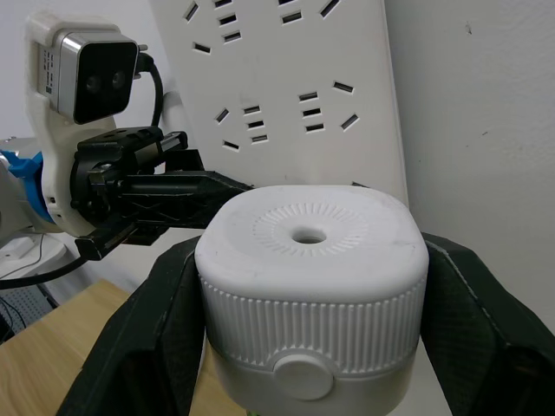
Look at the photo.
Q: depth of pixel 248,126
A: That's 13.0 cm.
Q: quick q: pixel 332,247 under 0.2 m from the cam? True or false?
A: True.
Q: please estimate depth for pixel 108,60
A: Roughly 15.6 cm.
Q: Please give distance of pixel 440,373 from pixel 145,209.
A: I get 13.4 cm.
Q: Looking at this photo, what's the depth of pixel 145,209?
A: Its depth is about 15.9 cm.
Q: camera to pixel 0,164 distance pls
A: The camera is 16.9 cm from pixel 0,164.
